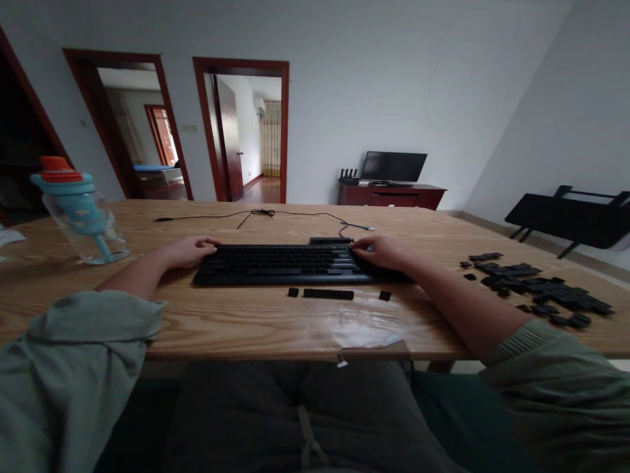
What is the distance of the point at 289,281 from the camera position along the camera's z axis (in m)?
0.377

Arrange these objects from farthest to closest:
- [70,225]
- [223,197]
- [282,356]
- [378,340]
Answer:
[223,197], [70,225], [378,340], [282,356]

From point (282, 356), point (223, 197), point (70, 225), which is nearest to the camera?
point (282, 356)

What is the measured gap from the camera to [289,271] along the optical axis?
1.282ft

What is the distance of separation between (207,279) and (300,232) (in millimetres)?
303

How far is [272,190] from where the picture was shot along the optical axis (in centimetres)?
598.3

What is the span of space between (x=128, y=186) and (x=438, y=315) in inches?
143.05

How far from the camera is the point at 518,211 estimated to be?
2.375m

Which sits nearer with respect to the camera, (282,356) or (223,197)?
(282,356)

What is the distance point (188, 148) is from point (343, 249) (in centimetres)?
265.6

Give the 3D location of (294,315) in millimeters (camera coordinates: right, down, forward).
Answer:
(-30, 151, 310)

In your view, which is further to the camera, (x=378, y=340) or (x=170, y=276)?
(x=170, y=276)

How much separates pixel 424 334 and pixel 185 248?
406 millimetres

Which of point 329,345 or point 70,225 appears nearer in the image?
point 329,345

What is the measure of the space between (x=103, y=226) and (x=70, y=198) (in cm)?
7.5

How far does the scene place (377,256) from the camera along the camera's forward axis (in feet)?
1.273

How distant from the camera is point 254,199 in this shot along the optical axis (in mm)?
4869

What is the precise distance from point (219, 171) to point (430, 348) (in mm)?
2887

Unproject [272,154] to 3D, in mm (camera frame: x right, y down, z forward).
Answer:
(-1256, -3209, 6094)

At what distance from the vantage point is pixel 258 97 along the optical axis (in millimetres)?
4180

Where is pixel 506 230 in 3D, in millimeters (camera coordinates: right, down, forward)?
(2108, -96, 2501)

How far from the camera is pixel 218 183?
8.520 feet

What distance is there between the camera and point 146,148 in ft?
17.298
